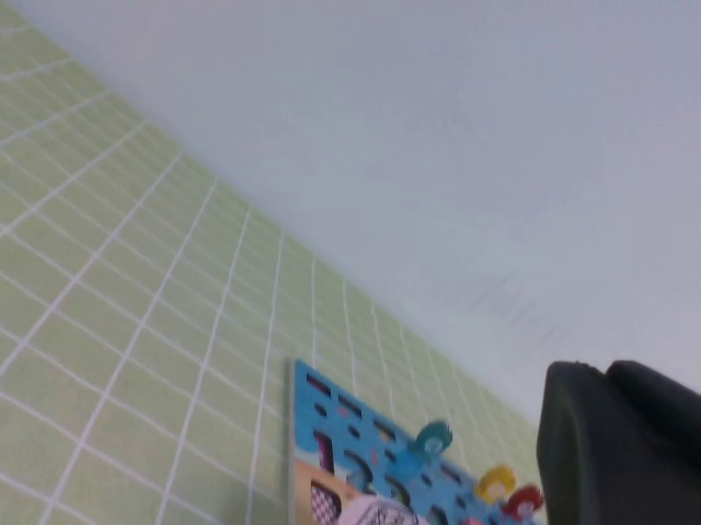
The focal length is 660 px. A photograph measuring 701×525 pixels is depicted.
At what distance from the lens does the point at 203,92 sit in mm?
750

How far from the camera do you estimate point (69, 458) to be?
12.04 inches

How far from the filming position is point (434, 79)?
756mm

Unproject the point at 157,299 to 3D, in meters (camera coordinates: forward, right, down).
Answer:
(0.468, -0.137, 0.021)

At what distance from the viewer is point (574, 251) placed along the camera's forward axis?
2.821ft

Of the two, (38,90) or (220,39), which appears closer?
(38,90)

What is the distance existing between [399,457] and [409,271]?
14.05 inches

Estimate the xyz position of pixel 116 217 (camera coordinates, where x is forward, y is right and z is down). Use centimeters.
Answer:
(52.0, -18.3, -4.0)

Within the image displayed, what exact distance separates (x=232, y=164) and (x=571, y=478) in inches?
28.40

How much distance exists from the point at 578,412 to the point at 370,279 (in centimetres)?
76.3

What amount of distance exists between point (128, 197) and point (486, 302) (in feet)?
1.645

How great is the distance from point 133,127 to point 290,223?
21.4cm

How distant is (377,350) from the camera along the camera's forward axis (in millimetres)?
723

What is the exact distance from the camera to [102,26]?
2.336 ft

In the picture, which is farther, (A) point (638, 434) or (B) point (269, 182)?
(B) point (269, 182)

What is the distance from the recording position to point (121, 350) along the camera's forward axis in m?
0.394

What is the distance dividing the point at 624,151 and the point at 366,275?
346 mm

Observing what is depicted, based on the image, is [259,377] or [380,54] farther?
[380,54]

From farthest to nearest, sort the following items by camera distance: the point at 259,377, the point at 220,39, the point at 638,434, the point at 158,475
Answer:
the point at 220,39, the point at 259,377, the point at 158,475, the point at 638,434

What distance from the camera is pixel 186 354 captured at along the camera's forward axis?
1.450ft

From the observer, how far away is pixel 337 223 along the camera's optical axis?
0.827 m

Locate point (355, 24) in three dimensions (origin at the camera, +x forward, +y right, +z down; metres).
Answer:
(0.726, 0.003, -0.266)

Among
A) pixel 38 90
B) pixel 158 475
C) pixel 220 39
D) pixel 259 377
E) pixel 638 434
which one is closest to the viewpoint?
pixel 638 434
